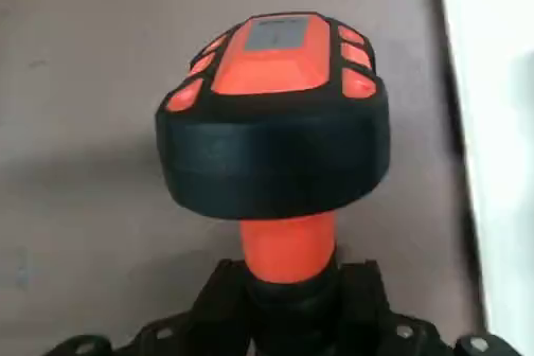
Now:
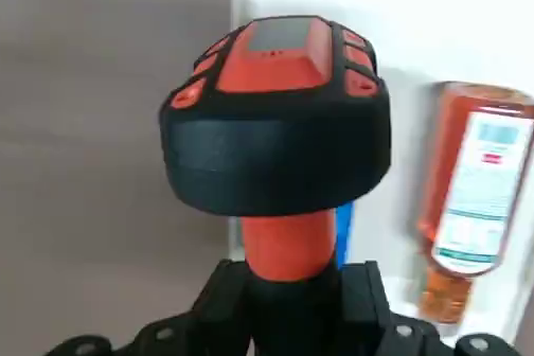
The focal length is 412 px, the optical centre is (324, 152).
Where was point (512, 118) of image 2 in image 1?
out of view
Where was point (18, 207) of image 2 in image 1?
out of view
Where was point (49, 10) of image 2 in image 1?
[104, 80]
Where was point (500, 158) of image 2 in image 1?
out of view
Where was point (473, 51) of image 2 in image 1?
out of view
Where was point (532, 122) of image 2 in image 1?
out of view
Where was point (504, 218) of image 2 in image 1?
out of view
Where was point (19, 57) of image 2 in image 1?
[58, 176]
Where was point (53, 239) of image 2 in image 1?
out of view
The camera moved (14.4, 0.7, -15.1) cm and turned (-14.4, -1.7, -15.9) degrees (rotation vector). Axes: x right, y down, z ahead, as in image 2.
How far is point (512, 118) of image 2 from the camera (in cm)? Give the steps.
Match in image 1: out of view, so can't triangulate
Estimated depth ≈ 25.1 cm
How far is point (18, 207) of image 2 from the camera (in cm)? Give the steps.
Match in image 1: out of view, so can't triangulate
Estimated depth ≈ 40.8 cm
